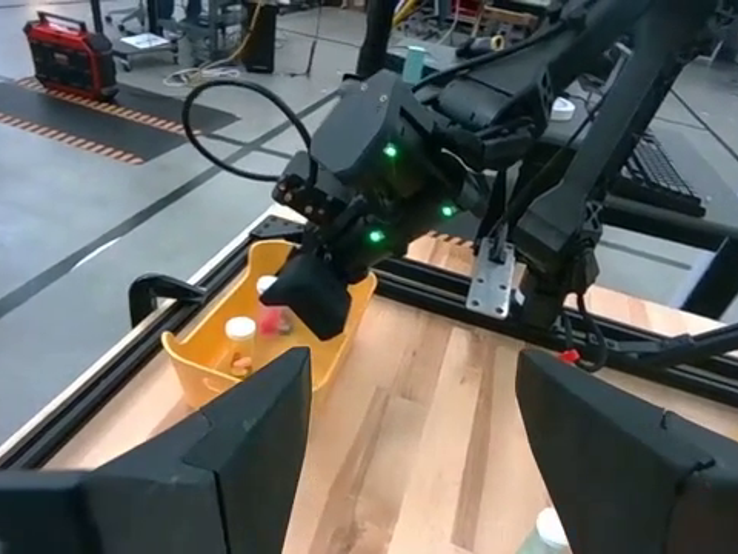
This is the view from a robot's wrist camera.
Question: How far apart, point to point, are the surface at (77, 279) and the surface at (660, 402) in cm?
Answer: 186 cm

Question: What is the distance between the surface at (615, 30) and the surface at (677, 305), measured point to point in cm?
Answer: 174 cm

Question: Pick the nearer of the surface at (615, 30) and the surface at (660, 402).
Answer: the surface at (615, 30)

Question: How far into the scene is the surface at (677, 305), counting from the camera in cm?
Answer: 181 cm

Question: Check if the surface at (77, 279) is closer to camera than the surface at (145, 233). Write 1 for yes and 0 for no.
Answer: 1

